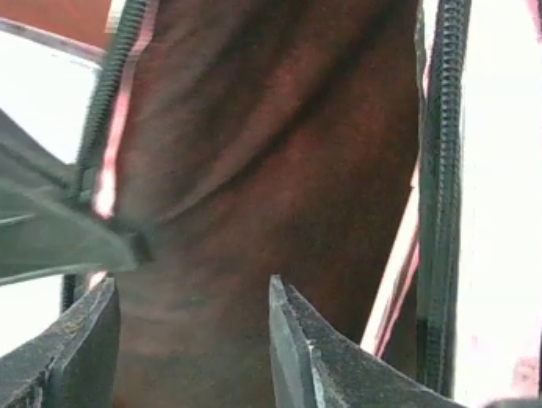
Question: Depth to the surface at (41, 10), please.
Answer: Close to 50.8 centimeters.

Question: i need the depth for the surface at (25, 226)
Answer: I'd estimate 19.4 centimeters.

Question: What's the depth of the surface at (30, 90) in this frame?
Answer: Maybe 62.7 centimeters.

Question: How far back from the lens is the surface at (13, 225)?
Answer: It's 19.4 centimeters away.

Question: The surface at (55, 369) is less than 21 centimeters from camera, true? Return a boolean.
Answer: True

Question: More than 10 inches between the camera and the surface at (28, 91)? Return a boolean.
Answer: True

